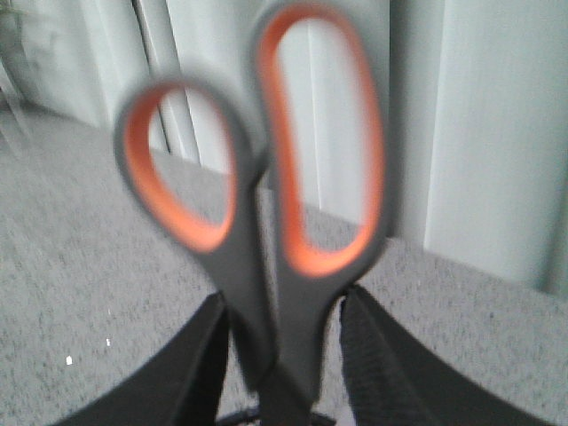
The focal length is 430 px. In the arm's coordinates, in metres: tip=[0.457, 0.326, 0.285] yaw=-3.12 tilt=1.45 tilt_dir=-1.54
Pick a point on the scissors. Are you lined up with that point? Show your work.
Scissors: pixel (253, 267)
Going straight down, the gripper lands at: (289, 321)
Offset right in the picture ≈ -0.007 m
Offset up in the picture ≈ -0.002 m
Picture right, in the arm's axes = (cos(yaw), sin(yaw)) = (cos(-3.12), sin(-3.12)) = (-1.000, -0.022)
Picture up, in the arm's axes = (-sin(yaw), cos(yaw)) = (0.022, -1.000)
Move = offset right · picture right + offset up · picture up = -0.007 · (-1.000, -0.022) + (-0.002) · (0.022, -1.000) = (0.007, 0.002) m
New position = tip + move = (0.457, 0.326) + (0.007, 0.002) = (0.464, 0.328) m
Length of the move = √(0.007² + 0.002²) = 0.007 m
Lined up (within 0.02 m)? 0.007 < 0.02, so yes
